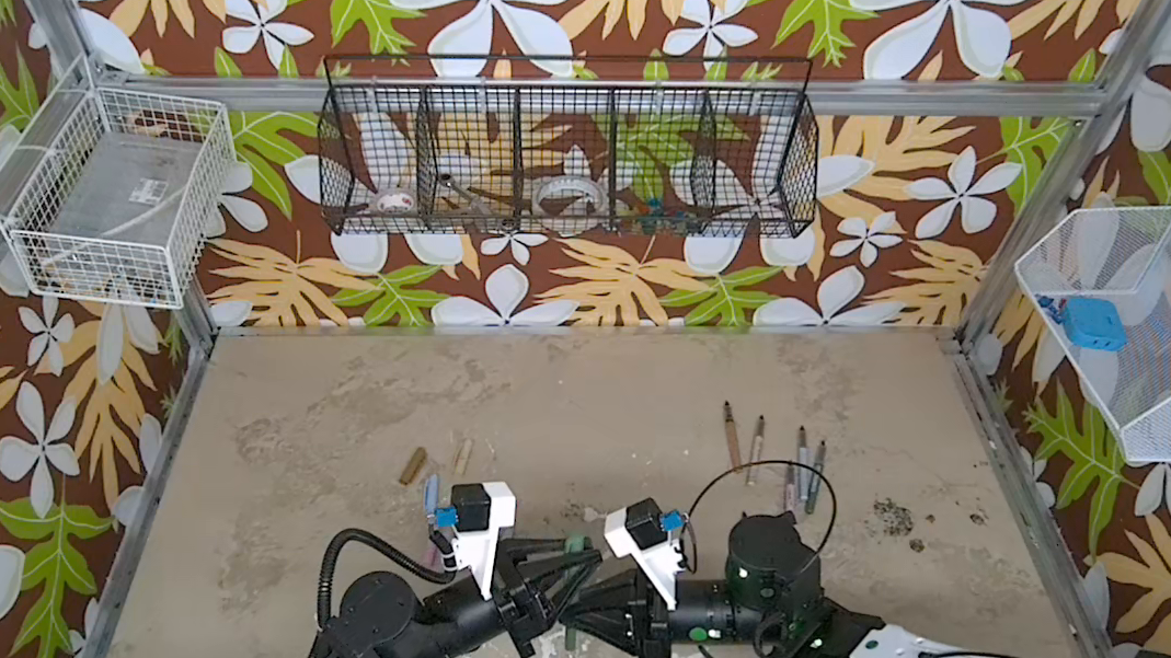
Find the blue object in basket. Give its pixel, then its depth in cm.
(1090, 322), 87.1 cm
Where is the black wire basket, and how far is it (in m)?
(569, 147), 1.001 m
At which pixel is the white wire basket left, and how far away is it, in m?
(121, 194), 0.873 m
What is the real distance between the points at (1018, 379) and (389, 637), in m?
1.009
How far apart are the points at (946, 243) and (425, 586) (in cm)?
89.8
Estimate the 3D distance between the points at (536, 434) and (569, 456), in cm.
5.6
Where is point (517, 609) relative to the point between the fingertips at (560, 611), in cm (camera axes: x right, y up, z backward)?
-3.6, 2.5, 9.2
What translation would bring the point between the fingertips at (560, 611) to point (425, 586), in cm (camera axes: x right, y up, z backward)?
-11.7, 3.3, 4.6
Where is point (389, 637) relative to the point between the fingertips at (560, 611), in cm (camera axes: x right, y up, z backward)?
-12.7, 1.9, 15.2
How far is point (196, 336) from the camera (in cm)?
124.0
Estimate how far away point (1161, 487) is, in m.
0.874
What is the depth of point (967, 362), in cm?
124.2
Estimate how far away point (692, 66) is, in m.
0.924
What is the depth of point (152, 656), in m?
0.913
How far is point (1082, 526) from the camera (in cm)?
101.1
